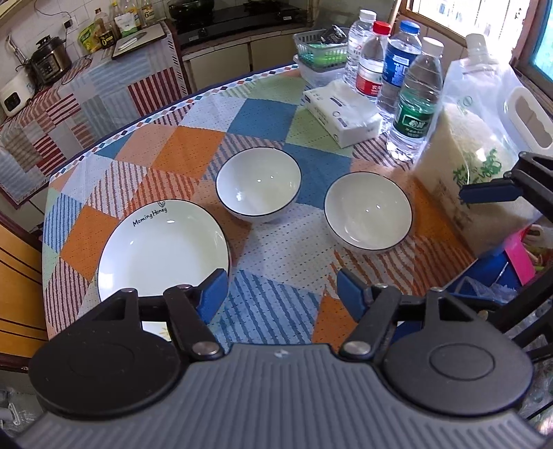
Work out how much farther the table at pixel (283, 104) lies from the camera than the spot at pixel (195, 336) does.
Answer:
Around 46.1 centimeters, I think.
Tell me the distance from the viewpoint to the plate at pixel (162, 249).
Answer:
That's 34.1 centimeters.
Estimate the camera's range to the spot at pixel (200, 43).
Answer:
Close to 106.3 centimeters.
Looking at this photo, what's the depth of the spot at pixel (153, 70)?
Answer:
Looks like 100.6 centimeters.
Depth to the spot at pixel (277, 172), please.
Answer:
Looks like 38.5 centimeters.
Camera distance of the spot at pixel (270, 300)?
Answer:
The spot at pixel (270, 300) sits about 32.2 centimeters away.
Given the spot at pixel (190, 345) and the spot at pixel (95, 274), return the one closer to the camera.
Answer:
The spot at pixel (190, 345), it seems.
